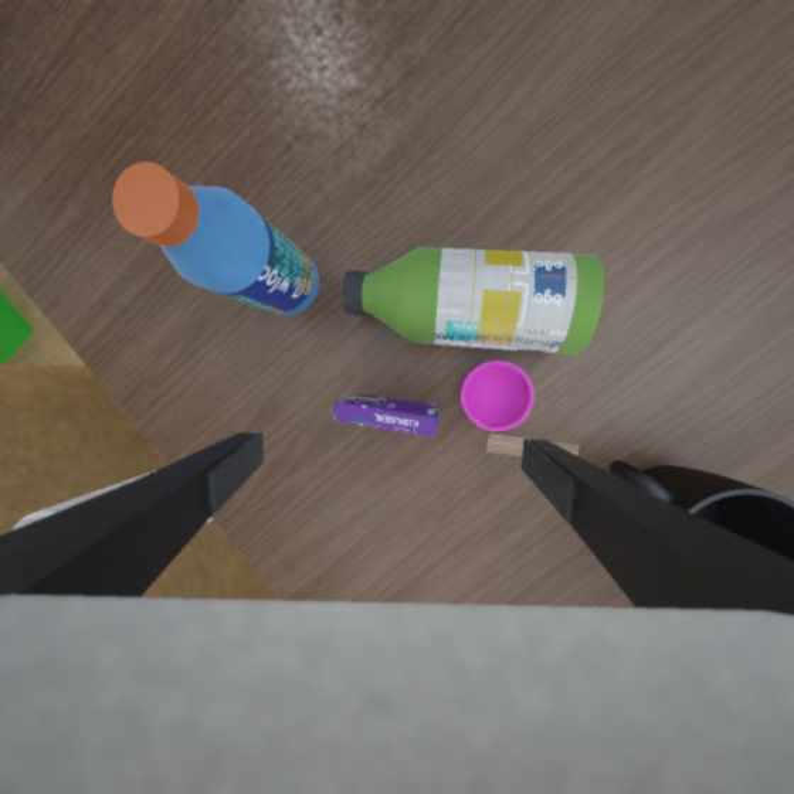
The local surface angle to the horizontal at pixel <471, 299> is 11 deg.
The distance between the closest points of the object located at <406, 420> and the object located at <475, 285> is 43 millimetres.
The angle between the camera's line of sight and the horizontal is 82 deg.
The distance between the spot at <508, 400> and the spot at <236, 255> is 203 millimetres.
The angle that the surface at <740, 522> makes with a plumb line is 6 deg.
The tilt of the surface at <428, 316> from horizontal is 33 deg.
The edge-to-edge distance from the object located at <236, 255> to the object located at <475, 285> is 32 millimetres.
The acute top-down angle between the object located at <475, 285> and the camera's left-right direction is 4 deg.
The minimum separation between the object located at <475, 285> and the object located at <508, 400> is 9 millimetres.
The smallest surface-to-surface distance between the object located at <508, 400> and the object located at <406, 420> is 17 millimetres.
